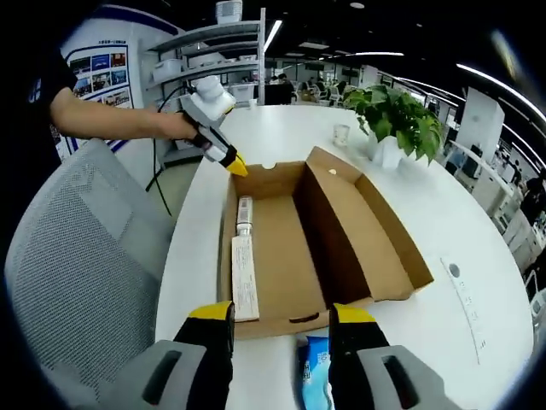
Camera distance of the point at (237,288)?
Approx. 7.5in.

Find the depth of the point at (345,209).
Approx. 10.8in.

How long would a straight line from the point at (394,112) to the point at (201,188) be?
Approx. 23.7in.

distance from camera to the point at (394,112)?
Approx. 15.4in.

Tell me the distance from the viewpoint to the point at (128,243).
Approx. 9.2in.

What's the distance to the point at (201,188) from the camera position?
Approx. 17.3in.

